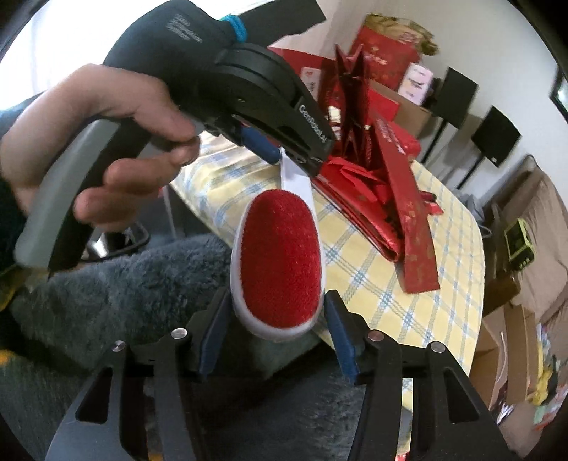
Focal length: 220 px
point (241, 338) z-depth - 152 millimeters
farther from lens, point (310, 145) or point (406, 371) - point (310, 145)
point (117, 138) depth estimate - 68 millimeters
